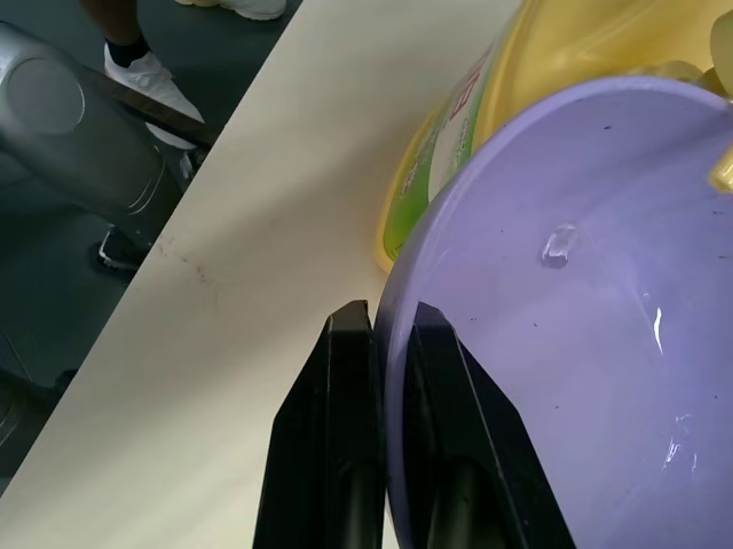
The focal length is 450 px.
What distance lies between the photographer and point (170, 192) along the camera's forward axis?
436mm

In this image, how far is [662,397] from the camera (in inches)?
5.47

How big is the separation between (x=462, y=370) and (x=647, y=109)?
6.5 centimetres

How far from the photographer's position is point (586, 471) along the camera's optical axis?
132mm

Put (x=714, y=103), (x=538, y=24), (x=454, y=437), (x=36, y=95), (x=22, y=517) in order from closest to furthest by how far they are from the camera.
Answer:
1. (x=454, y=437)
2. (x=714, y=103)
3. (x=538, y=24)
4. (x=22, y=517)
5. (x=36, y=95)

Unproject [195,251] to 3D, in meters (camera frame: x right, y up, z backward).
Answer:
(-0.098, 0.014, -0.269)

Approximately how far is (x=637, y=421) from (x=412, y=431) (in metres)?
0.105

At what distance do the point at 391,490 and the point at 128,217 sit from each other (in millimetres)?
419

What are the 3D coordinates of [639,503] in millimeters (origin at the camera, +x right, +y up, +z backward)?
(83, -68, -132)

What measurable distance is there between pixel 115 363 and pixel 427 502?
23.3cm

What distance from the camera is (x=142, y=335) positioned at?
25.2 centimetres

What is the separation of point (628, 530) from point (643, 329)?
59 mm

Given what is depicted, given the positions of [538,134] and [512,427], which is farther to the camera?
[538,134]

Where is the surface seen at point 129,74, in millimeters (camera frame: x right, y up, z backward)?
(-504, 436, -977)

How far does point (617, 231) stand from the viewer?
0.131 metres

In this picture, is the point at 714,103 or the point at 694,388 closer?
the point at 714,103

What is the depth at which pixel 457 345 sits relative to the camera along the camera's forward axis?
7.3cm

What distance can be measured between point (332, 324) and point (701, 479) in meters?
0.132

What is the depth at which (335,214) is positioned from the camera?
0.970ft

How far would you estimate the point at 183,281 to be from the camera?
264 mm

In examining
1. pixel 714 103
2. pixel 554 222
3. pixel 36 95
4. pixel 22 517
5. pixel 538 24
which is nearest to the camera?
pixel 714 103

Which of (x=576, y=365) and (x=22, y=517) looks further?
(x=22, y=517)

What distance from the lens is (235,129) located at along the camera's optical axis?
0.291 meters
